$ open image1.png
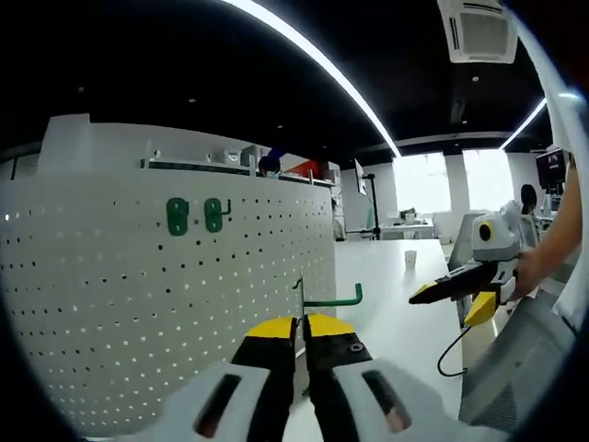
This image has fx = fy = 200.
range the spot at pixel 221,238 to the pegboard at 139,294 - 13.4 cm
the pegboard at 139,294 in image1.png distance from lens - 15.3 cm
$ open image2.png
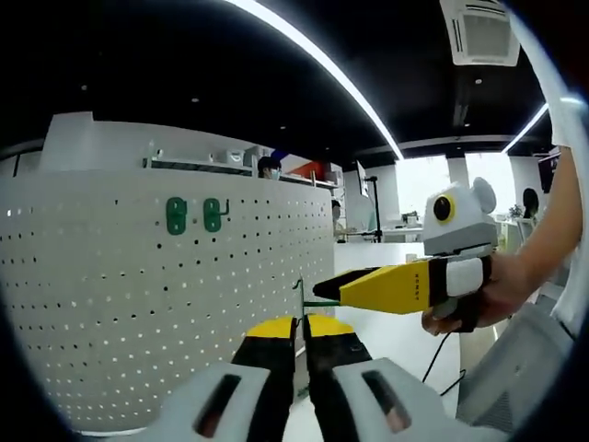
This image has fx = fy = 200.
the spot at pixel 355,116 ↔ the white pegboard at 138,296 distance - 381.1 cm
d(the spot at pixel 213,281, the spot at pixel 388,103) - 368.4 cm
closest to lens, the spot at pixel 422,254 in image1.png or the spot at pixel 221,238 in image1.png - The spot at pixel 221,238 in image1.png
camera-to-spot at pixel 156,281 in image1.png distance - 17.3 cm
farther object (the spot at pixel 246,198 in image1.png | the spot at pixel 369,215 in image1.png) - The spot at pixel 369,215 in image1.png
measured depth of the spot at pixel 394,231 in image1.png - 322.1 cm
